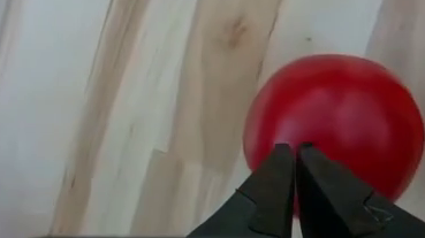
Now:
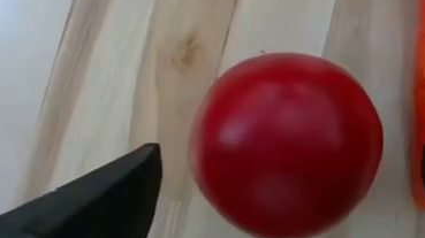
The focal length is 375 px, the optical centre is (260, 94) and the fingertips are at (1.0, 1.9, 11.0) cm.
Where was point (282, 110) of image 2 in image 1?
[337, 115]
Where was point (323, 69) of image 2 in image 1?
[374, 76]
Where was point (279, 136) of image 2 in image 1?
[334, 139]
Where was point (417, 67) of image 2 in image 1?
out of view
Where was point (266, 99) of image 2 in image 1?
[322, 103]
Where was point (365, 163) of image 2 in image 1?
[408, 165]
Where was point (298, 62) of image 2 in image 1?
[351, 67]
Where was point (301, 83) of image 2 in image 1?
[354, 89]
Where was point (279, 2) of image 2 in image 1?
out of view
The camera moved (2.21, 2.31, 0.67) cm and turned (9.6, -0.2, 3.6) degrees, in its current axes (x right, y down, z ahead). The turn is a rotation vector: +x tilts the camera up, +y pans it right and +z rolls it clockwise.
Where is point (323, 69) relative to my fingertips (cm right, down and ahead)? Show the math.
In image 1: (374, 76)
Lens distortion: small
With the camera's turn undone = (374, 76) rotated by (-9.6, 0.2, -3.6) degrees = (377, 132)
Disparity in y = 132 - 69 = 63 px
Pixels from centre = 132 - 94 = 38 px
Depth = (focal length * move down - pixels from centre * move ahead) / disparity = (375 * 2.31 - 38 * 0.67) / 63 = (866.25 - 25.46) / 63 = 840.79 / 63 = 13.3 cm
Right of the camera = (x - centre x) * depth / focal length = (323 - 260) * 13.3 / 375 = 2.2 cm
Down from the camera = (y - centre y) * depth / focal length = (69 - 94) * 13.3 / 375 = -0.9 cm
Offset = (right, down, depth) - fingertips = (2.2, -0.9, 13.3) - (1.0, 1.9, 11.0) = (1.2, -2.8, 2.3) cm
Between the fingers? no
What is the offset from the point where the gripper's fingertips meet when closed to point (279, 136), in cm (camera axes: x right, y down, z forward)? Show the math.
In image 1: (334, 139)
Lens distortion: small
With the camera's turn undone = (334, 139) rotated by (-9.6, 0.2, -3.6) degrees = (343, 200)
Disparity in x = 343 - 279 = 64 px
Pixels from centre = 343 - 260 = 83 px
Depth = (focal length * move right - pixels from centre * move ahead) / disparity = (375 * 2.21 - 83 * 0.67) / 64 = (828.75 - 55.61) / 64 = 773.14 / 64 = 12.1 cm
Right of the camera = (x - centre x) * depth / focal length = (279 - 260) * 12.1 / 375 = 0.6 cm
Down from the camera = (y - centre y) * depth / focal length = (136 - 94) * 12.1 / 375 = 1.4 cm
Offset = (right, down, depth) - fingertips = (0.6, 1.4, 12.1) - (1.0, 1.9, 11.0) = (-0.4, -0.5, 1.1) cm
Between the fingers? maybe
